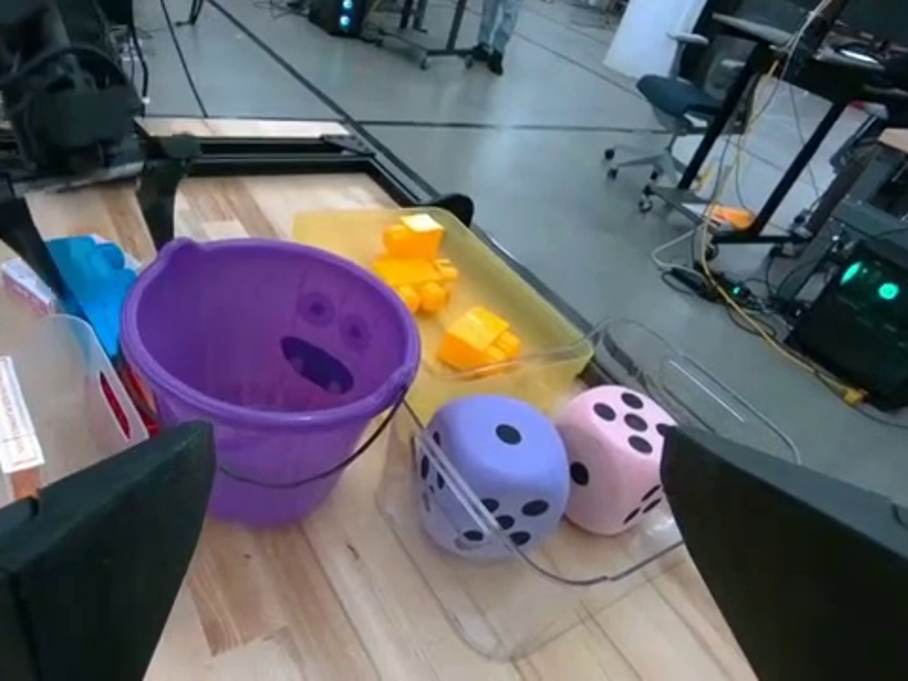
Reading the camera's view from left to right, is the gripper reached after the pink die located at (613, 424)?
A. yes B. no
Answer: B
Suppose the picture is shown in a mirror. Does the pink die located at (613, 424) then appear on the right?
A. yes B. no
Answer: B
